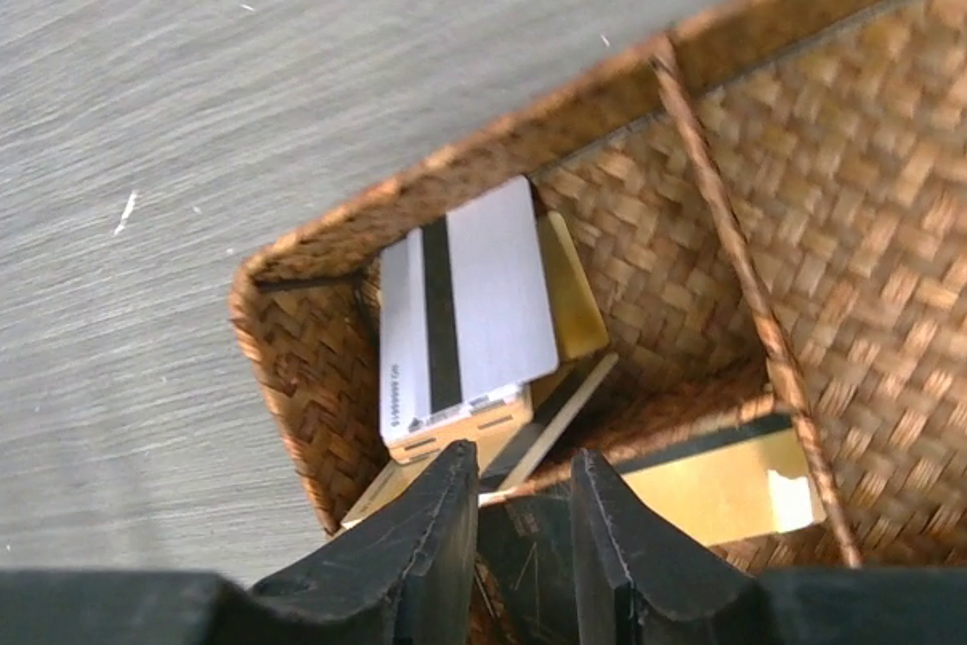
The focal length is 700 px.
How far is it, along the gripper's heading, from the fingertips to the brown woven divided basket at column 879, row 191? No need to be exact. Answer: About 11 cm.
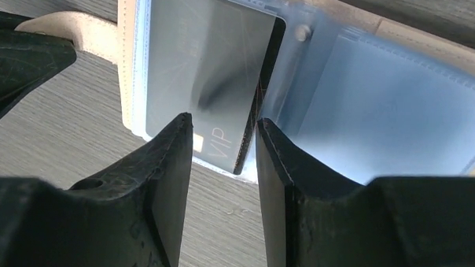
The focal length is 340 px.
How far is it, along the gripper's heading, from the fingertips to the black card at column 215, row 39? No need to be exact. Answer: About 2 cm.
